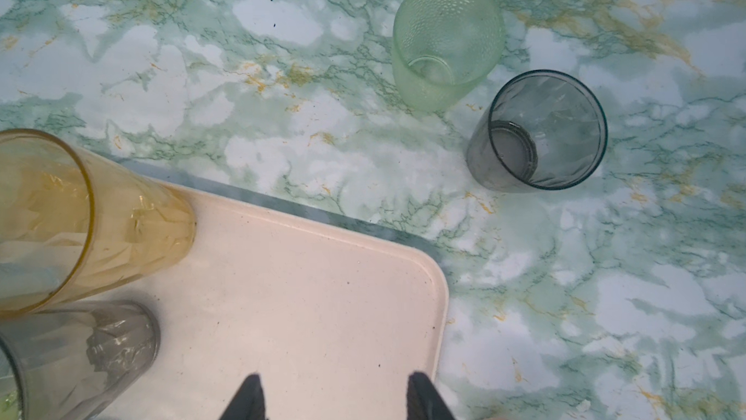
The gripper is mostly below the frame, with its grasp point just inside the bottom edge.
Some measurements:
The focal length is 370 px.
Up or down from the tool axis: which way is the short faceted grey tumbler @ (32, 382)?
Down
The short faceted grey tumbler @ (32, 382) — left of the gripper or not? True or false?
True
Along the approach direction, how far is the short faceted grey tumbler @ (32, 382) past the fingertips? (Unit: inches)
2.0 inches
